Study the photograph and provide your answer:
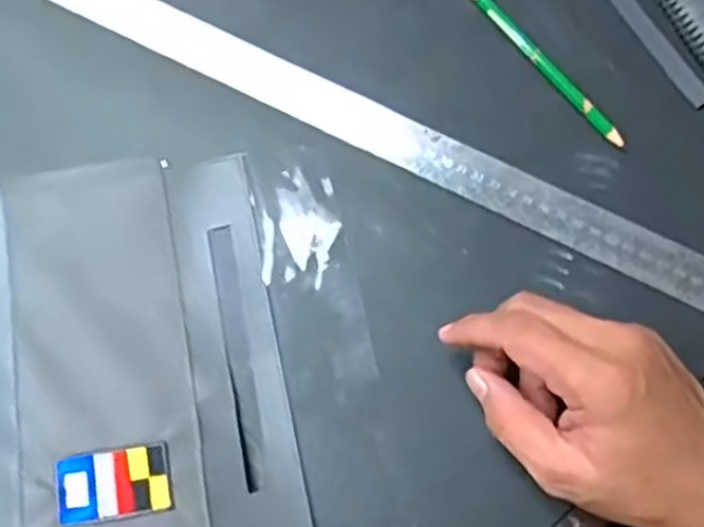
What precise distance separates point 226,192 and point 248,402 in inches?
4.57

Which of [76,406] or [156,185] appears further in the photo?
[156,185]

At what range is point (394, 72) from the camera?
0.458 metres

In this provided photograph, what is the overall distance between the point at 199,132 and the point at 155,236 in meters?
0.065

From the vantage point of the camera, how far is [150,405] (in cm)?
39.9

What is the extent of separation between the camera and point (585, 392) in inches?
13.15

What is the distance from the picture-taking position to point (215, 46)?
1.542ft

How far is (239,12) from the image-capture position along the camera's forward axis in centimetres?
47.9

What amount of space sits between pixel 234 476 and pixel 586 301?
0.202 meters

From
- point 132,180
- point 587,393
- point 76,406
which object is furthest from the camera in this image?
point 132,180

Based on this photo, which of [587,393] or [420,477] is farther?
[420,477]

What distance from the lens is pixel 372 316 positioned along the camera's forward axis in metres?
0.421

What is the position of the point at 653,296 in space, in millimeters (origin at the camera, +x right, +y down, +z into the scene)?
(159, 17, 415)

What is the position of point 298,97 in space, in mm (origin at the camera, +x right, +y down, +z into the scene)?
(-30, -95, 458)

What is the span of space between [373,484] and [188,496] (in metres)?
0.089

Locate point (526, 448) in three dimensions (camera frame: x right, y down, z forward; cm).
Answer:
(7.9, 8.4, 36.0)

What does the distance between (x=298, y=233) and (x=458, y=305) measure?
0.094 m

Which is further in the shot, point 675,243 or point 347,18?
point 347,18

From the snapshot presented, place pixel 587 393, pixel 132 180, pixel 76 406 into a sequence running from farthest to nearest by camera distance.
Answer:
pixel 132 180 → pixel 76 406 → pixel 587 393

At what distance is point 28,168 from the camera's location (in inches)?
17.40

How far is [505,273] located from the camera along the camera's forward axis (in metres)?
0.426

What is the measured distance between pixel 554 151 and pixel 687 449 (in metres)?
0.182

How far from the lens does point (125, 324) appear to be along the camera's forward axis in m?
0.416
